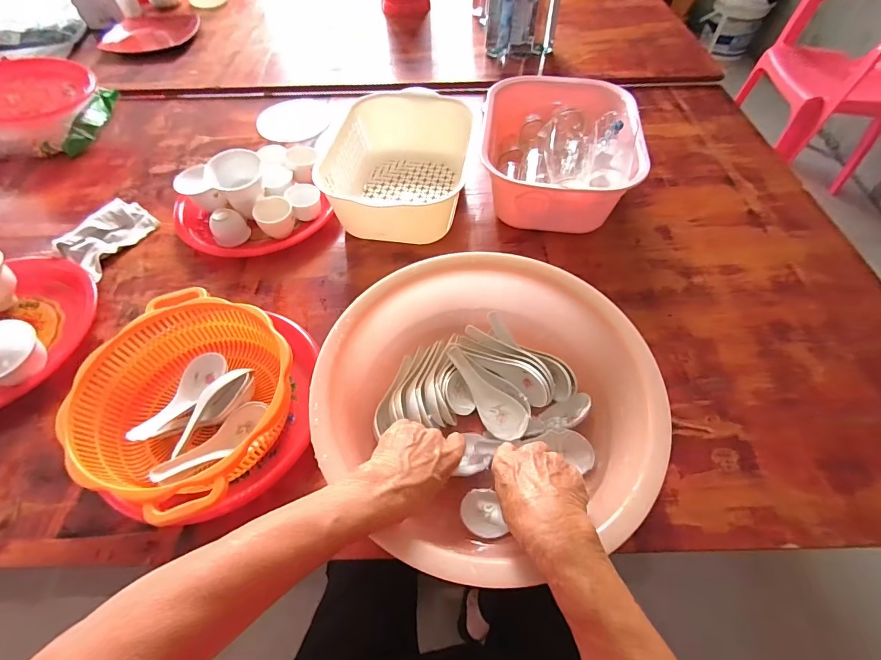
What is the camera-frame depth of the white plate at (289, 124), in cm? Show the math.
Edge pixels: (255, 125), (330, 117)
Physical span across the line of sight ≈ 14.9 cm
Span in the image = √((330 − 255)² + (125 − 117)²) = 75 px
Focal length ≈ 410 px
Distance = focal length × physical span ÷ span in the image = 410 × 14.9 ÷ 75 = 81.5 cm
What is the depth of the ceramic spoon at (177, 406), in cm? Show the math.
Edge pixels: (218, 353), (138, 441)
Physical span across the line of sight ≈ 13.4 cm
Span in the image = √((218 − 138)² + (441 − 353)²) = 119 px
Distance = focal length × physical span ÷ span in the image = 410 × 13.4 ÷ 119 = 46.2 cm
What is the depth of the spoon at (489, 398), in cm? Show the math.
Edge pixels: (448, 352), (527, 426)
Physical span across the line of sight ≈ 12.4 cm
Span in the image = √((527 − 448)² + (426 − 352)²) = 108 px
Distance = focal length × physical span ÷ span in the image = 410 × 12.4 ÷ 108 = 47.1 cm
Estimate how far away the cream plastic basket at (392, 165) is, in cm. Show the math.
Edge pixels: (314, 165), (465, 165)
Physical span across the line of sight ≈ 24.2 cm
Span in the image = 465 − 314 = 151 px
Distance = focal length × physical span ÷ span in the image = 410 × 24.2 ÷ 151 = 65.7 cm
